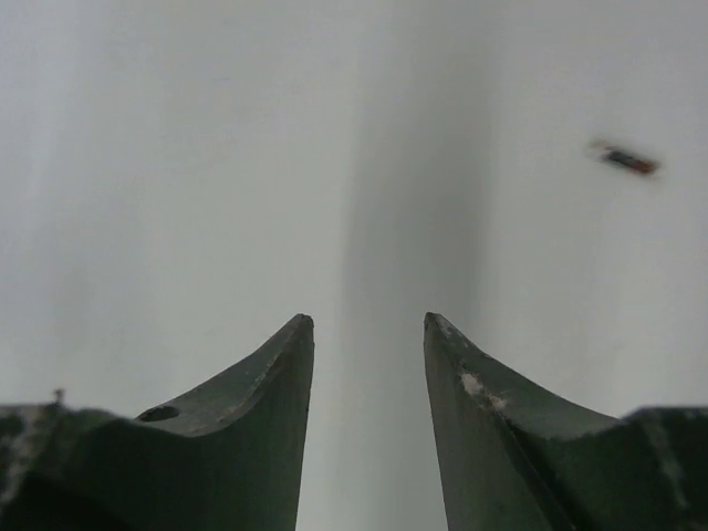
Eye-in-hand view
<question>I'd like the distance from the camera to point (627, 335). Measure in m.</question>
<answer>0.288 m</answer>
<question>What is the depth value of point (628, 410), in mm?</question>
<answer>284 mm</answer>
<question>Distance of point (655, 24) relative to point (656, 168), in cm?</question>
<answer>9.5 cm</answer>
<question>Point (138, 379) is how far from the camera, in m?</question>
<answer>0.413 m</answer>
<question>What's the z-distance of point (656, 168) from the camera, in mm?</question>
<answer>290 mm</answer>
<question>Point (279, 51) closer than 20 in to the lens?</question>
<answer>Yep</answer>
